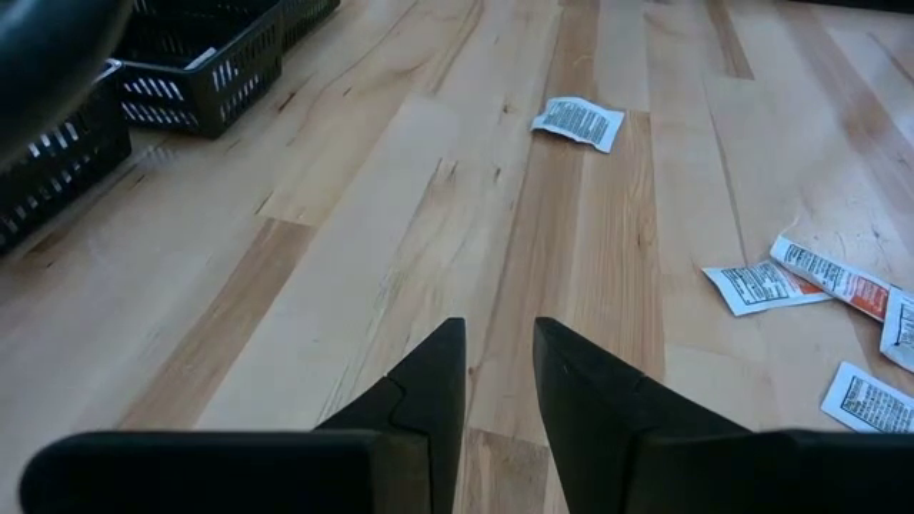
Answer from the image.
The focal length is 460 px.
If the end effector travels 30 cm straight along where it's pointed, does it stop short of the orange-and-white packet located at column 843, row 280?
nope
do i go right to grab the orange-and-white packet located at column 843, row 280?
yep
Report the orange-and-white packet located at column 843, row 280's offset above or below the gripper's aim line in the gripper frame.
down: 3.2 cm
